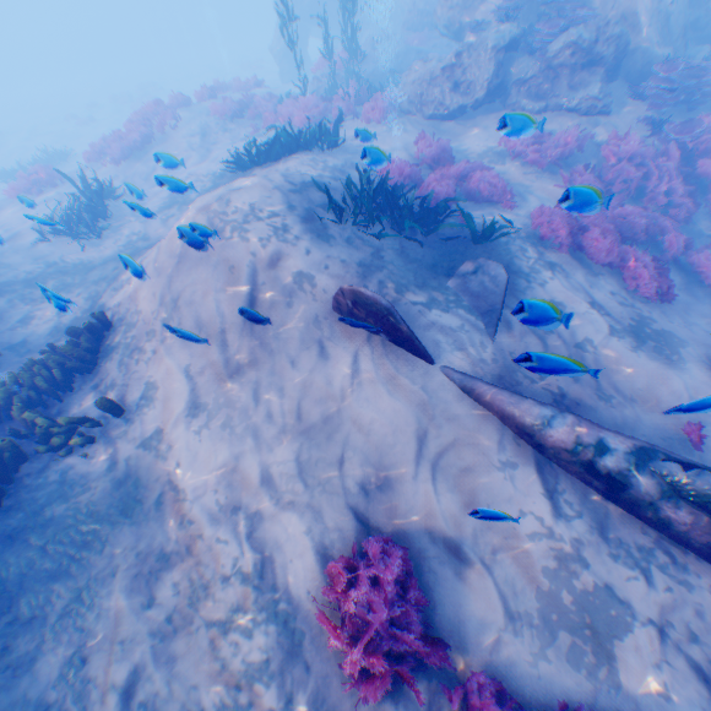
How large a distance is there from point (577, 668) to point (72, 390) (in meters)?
9.16

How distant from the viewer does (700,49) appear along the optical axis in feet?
44.6

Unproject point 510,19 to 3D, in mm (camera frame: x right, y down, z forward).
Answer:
(4987, -10738, 12785)

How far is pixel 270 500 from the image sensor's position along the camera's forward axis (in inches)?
211

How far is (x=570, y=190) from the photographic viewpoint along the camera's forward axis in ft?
16.1

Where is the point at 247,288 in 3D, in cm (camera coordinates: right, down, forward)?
(-190, -116, 702)

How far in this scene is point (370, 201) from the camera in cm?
846

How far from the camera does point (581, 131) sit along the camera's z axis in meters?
11.4

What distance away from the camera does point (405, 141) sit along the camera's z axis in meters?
13.3

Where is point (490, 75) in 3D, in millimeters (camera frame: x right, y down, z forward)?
(4367, -8951, 12765)

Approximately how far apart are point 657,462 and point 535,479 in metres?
1.48

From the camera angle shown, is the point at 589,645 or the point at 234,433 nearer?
the point at 589,645

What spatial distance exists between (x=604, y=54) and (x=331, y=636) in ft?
52.3

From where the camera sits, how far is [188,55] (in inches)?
2574

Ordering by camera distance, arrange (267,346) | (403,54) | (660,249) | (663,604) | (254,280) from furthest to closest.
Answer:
(403,54)
(660,249)
(254,280)
(267,346)
(663,604)

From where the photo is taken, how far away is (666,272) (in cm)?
845

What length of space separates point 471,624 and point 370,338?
161 inches

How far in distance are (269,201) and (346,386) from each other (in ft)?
14.2

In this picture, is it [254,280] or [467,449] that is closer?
[467,449]

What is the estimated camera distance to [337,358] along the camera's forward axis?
6262 millimetres

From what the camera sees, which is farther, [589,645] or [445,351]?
[445,351]

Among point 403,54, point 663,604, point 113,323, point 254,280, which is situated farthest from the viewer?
point 403,54

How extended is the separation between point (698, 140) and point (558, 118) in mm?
3777
